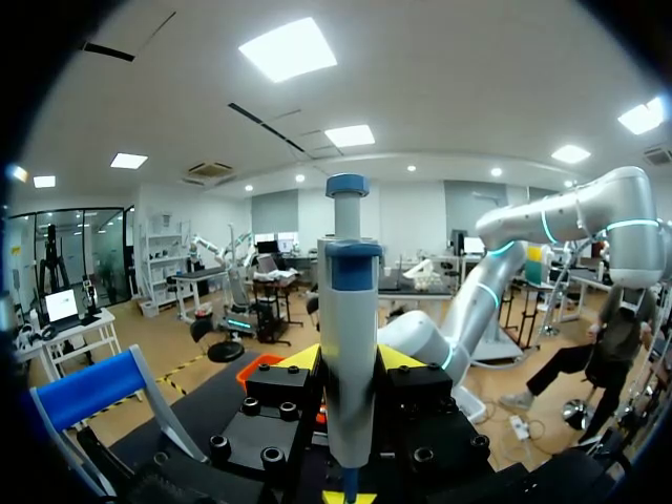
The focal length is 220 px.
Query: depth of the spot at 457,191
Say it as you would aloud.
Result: Four hundred sixty-nine centimetres.
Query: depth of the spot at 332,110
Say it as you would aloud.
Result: Two hundred nine centimetres.
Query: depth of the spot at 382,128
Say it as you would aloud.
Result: Two hundred fifty-seven centimetres.
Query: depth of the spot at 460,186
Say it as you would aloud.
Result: Four hundred sixty-five centimetres.
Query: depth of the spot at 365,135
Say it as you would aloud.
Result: Two hundred seventy centimetres.
